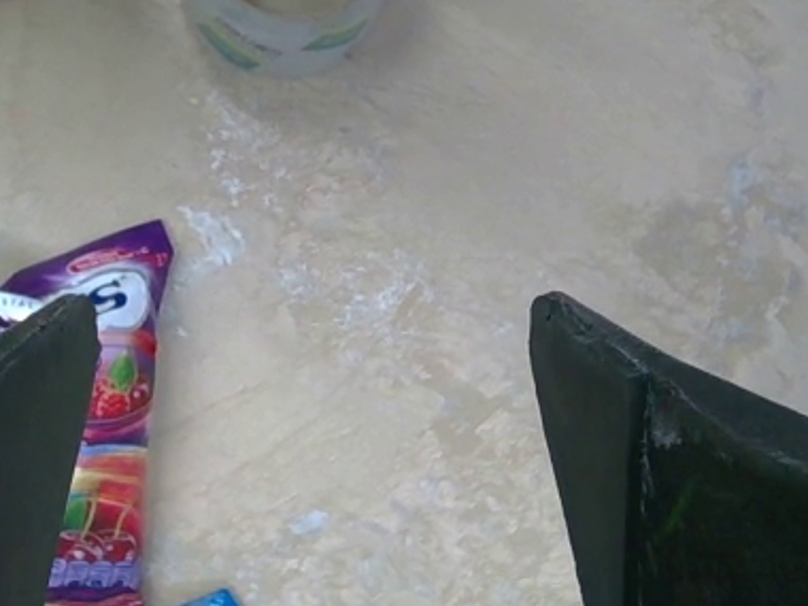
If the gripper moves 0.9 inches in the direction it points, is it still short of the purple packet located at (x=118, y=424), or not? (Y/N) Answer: Y
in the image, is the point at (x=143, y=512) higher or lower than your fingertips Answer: lower
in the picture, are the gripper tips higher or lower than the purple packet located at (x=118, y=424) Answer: higher
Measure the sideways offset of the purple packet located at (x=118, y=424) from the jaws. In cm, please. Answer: 7.2 centimetres to the left
